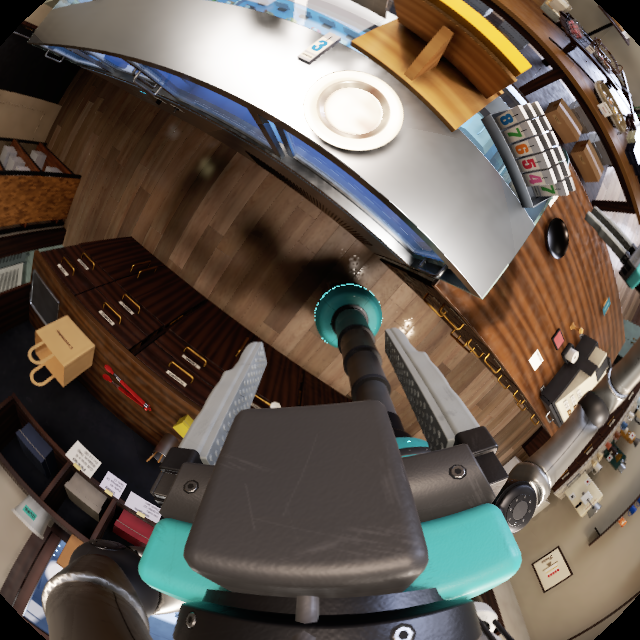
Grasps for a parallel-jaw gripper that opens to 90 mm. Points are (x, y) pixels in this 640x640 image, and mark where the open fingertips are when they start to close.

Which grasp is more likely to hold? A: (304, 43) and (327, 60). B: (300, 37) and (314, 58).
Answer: A

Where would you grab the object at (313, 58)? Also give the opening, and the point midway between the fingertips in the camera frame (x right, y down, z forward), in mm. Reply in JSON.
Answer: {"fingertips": [[308, 44], [329, 54]], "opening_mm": 51, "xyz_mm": [-2, -498, 274]}

